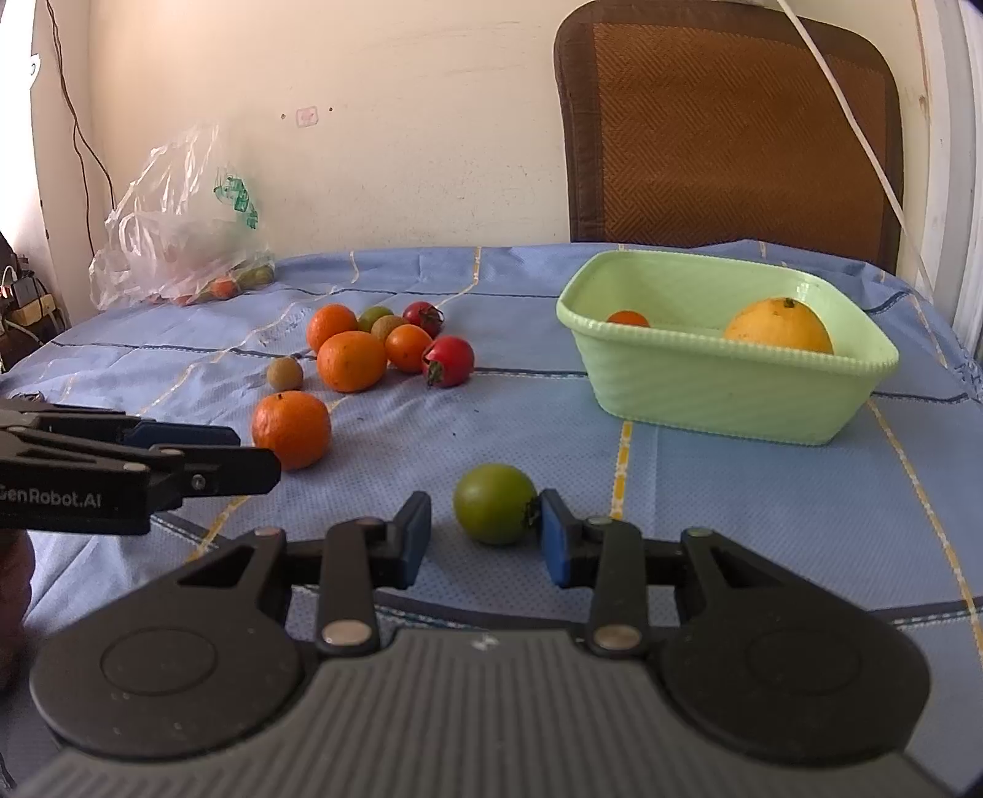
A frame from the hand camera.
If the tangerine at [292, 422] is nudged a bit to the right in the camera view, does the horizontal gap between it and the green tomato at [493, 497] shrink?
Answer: Yes.
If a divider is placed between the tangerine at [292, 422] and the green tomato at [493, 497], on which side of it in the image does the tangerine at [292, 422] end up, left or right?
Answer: Left.
